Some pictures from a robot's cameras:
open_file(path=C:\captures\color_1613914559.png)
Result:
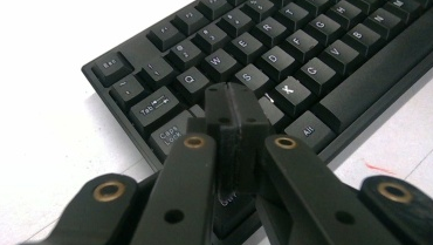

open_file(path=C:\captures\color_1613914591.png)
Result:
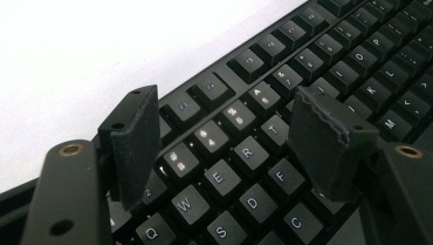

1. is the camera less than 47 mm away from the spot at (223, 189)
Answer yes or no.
No
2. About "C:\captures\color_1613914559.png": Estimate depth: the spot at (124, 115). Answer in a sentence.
The spot at (124, 115) sits about 127 mm away.
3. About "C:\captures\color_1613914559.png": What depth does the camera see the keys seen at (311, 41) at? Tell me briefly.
Maybe 140 mm.
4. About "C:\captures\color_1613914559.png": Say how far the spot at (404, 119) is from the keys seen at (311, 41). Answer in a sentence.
It comes to 64 mm.
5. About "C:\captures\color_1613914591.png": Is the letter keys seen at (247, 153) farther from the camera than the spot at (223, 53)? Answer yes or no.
No
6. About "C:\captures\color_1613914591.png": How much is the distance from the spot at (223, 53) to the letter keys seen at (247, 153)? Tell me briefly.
About 84 mm apart.
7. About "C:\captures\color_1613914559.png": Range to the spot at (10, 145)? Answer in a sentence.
It's about 140 mm away.
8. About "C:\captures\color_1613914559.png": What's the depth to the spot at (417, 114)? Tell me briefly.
Approximately 138 mm.
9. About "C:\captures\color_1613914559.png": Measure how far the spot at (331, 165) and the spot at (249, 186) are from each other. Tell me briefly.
Close to 67 mm.
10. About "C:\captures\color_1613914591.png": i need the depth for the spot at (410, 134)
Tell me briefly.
Maybe 138 mm.
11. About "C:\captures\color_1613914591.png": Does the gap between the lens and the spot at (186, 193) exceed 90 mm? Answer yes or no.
Yes
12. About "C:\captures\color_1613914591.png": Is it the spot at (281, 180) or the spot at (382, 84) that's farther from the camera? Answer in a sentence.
The spot at (382, 84) is more distant.
